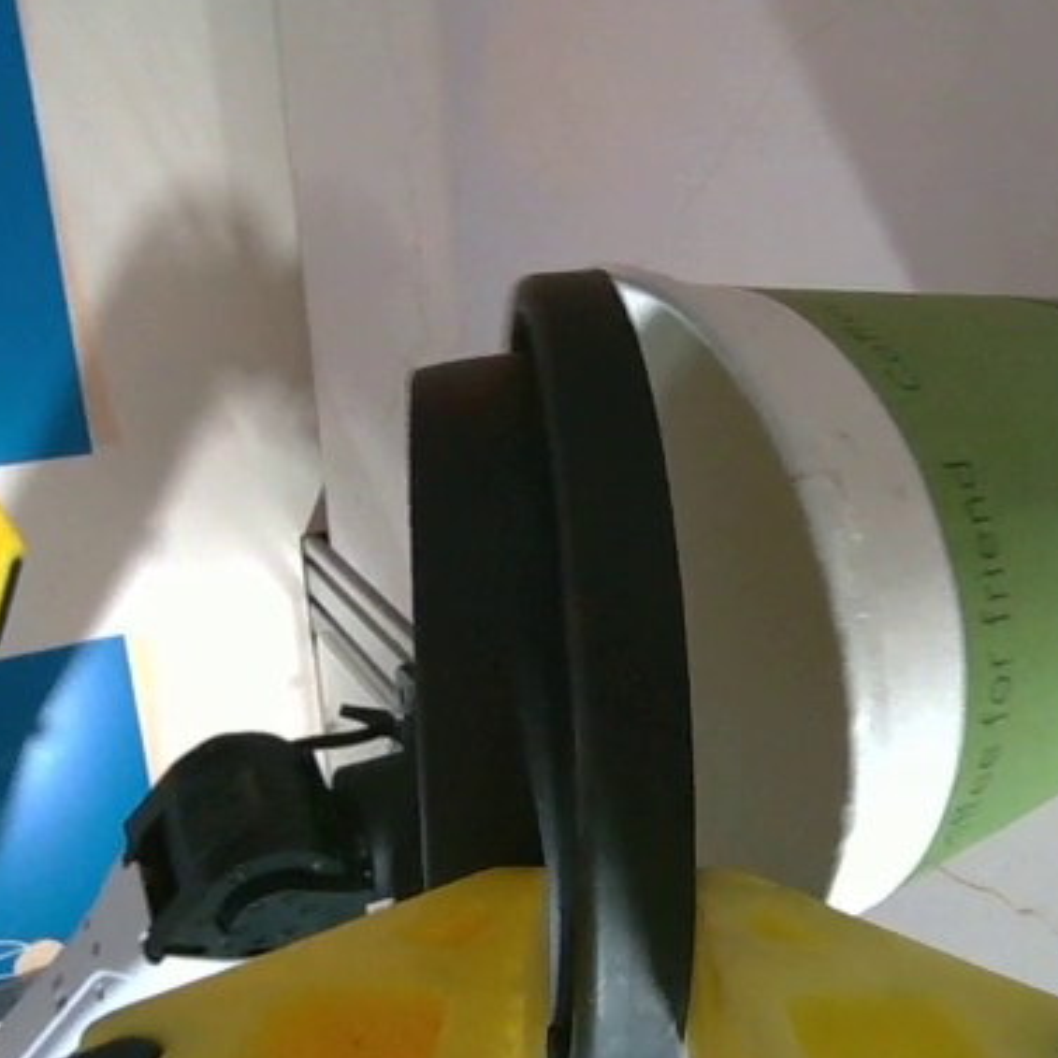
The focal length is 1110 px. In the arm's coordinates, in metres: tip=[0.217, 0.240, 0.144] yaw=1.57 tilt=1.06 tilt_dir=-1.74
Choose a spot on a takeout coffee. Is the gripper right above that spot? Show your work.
Takeout coffee: at (1028, 557)
Where the gripper would land: (899, 818)
Gap right in the image ~ -0.004 m
Gap up in the image ~ 0.022 m
Image right, in the arm's axes = (cos(yaw), sin(yaw)) = (cos(1.57), sin(1.57)) = (0.001, 1.000)
Image up, in the arm's axes = (-sin(yaw), cos(yaw)) = (-1.000, 0.001)
Move = gap right * image right + gap up * image up = -0.004 * (0.001, 1.000) + 0.022 * (-1.000, 0.001) = (-0.022, -0.004) m
New position = tip + move = (0.217, 0.240) + (-0.022, -0.004) = (0.195, 0.236) m
Distance to move = sqrt((-0.022)**2 + (-0.004)**2) = 0.022 m
Lined up (within 0.02 m)? 0.022 >= 0.02, so no
